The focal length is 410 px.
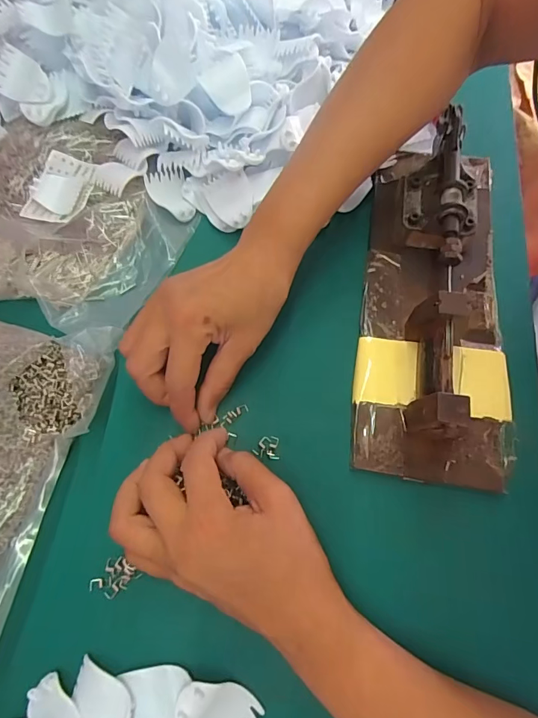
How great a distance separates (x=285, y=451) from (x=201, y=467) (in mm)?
71

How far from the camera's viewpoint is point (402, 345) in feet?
1.005

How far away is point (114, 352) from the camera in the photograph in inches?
12.26

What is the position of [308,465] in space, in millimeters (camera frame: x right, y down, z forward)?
(28, 76, 291)

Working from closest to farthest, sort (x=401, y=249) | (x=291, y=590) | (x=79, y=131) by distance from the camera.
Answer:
1. (x=291, y=590)
2. (x=401, y=249)
3. (x=79, y=131)

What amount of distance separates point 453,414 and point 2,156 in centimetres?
43.4

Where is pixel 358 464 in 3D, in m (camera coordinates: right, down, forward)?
(0.062, 0.072, 0.281)

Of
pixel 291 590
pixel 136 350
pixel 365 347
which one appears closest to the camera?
pixel 291 590

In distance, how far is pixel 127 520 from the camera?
24.0 cm

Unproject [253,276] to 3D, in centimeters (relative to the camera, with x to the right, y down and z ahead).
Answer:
(-1.0, -5.5, 27.3)

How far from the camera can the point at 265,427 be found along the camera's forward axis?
0.298 meters

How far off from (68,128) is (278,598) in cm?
42.2

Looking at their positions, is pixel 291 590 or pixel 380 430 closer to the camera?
pixel 291 590

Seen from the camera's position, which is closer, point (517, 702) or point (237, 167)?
point (517, 702)

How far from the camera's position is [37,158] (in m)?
0.367

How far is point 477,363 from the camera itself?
0.298 m

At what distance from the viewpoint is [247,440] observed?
0.971ft

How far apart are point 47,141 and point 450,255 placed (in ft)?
1.194

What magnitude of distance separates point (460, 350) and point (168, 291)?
212mm

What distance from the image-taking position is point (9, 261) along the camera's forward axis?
0.352 metres

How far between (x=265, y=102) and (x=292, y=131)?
0.064 metres

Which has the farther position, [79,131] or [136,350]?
[79,131]

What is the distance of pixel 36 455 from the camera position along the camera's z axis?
28.9 centimetres
